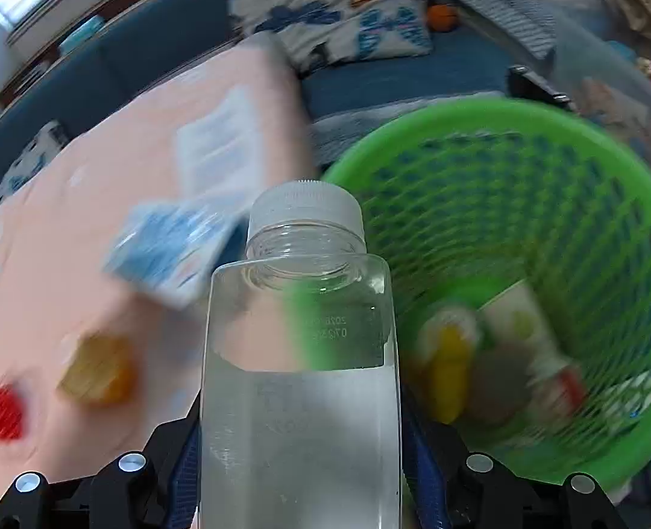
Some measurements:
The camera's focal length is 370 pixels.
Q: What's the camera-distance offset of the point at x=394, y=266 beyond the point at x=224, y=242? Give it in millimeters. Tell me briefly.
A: It's 130 mm deeper.
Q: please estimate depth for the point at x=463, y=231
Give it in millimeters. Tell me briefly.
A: That's 360 mm.
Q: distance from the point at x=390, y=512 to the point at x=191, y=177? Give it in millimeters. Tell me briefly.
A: Roughly 325 mm.
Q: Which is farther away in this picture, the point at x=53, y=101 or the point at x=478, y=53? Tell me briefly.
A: The point at x=53, y=101 is deeper.
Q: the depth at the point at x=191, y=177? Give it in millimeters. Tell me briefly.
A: The camera is 331 mm from the point at x=191, y=177.
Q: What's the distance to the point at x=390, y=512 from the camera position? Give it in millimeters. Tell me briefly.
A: It's 77 mm away.
